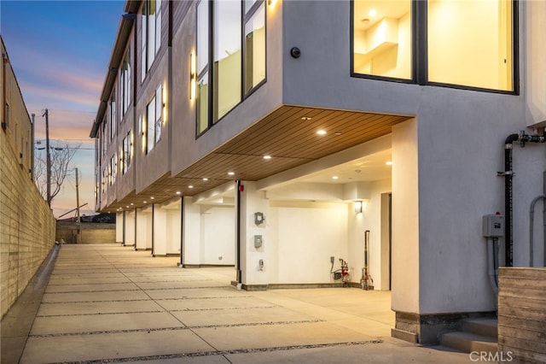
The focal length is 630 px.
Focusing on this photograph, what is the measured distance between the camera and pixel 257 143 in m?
10.4

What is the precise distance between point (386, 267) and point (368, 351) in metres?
7.41

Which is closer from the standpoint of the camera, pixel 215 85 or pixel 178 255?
pixel 215 85

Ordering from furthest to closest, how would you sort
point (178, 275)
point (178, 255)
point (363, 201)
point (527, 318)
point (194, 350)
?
1. point (178, 255)
2. point (178, 275)
3. point (363, 201)
4. point (194, 350)
5. point (527, 318)

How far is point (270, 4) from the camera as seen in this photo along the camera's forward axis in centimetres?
823

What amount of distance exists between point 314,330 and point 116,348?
9.92 feet

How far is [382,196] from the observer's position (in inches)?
603

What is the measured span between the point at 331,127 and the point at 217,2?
425 cm

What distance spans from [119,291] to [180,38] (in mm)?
6384

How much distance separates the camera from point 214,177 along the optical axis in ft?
52.3

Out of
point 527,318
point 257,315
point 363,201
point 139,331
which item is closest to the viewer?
point 527,318

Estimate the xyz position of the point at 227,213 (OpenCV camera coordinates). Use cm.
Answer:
(-183, 125, 2541)

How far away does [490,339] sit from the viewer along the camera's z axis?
25.8 feet

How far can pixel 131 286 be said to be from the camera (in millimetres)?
16422

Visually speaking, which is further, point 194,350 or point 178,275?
point 178,275

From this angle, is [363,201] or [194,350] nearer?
[194,350]

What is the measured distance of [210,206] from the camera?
24781 millimetres

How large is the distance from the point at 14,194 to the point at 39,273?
9.66 meters

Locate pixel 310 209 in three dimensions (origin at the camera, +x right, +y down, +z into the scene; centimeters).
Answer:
(97, 72, 1655)

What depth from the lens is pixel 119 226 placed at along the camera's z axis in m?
51.7

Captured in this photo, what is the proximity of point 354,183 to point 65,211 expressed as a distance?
6094 cm

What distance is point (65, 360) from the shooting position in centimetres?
750

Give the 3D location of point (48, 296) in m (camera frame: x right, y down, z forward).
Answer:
(-4.95, 2.53, 13.93)
